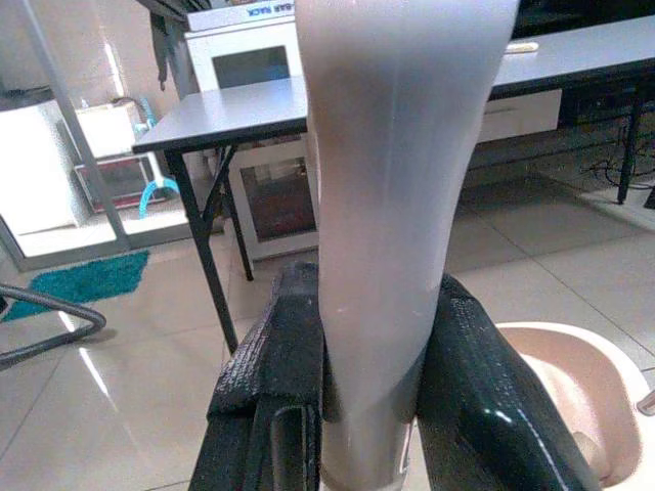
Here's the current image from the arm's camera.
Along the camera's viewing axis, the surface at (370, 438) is 7.8 centimetres out.
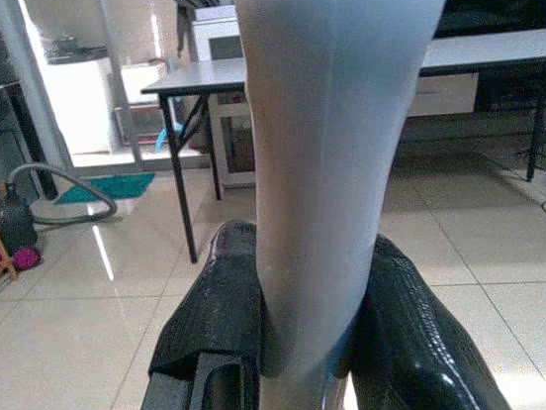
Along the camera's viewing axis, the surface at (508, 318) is 108.7 centimetres out.
